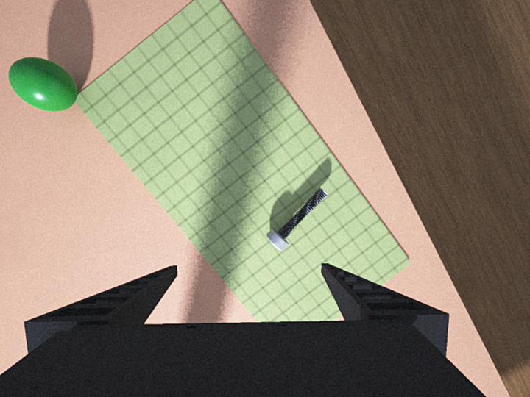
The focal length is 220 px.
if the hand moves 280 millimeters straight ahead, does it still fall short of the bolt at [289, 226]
no
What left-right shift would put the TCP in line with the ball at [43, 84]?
Seen from the wrist camera, the ball at [43, 84] is offset from the fingertips by 23 centimeters to the left.
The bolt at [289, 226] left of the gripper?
no
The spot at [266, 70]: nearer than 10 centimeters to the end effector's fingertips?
no
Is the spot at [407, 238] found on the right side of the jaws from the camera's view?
yes
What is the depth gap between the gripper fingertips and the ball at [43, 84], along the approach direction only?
The fingertips would come level with the ball at [43, 84] after a forward move of 10 centimeters.
